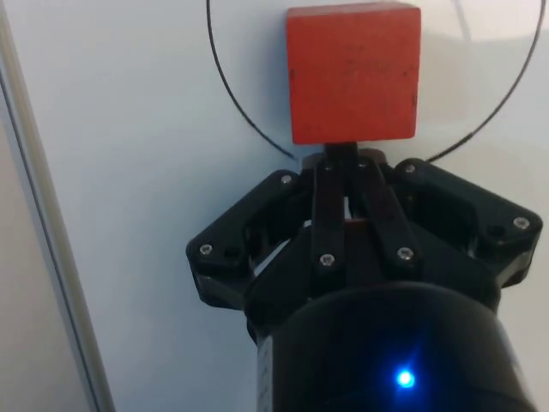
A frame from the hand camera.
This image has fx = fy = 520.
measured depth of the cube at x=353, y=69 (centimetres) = 19.4
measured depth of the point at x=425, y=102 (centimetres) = 24.4
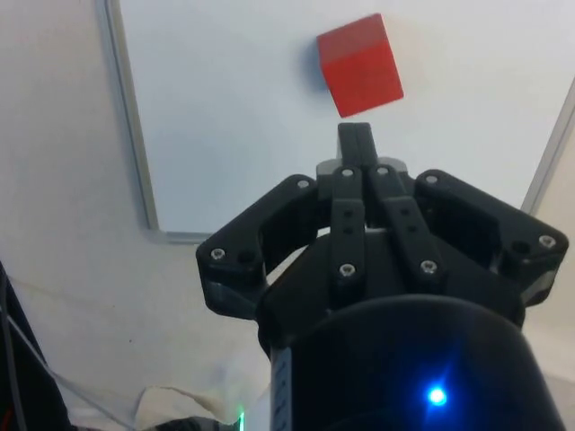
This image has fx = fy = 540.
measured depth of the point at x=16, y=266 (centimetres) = 61.4
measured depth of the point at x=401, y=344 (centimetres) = 11.0
